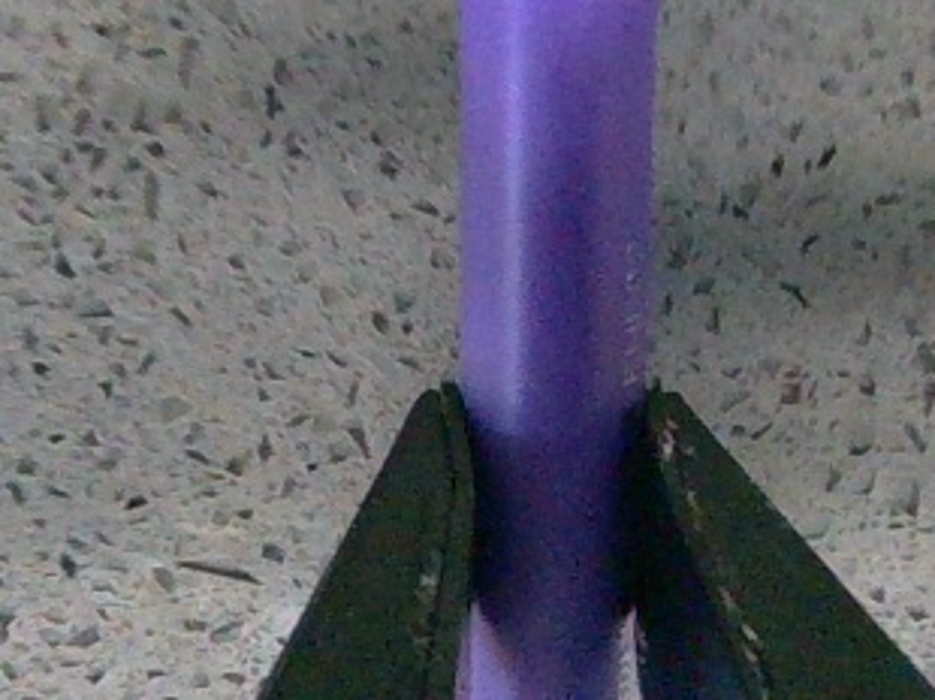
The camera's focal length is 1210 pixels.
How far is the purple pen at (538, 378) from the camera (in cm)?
9.7
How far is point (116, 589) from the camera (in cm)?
12.3
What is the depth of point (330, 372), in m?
0.120
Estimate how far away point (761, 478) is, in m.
0.115
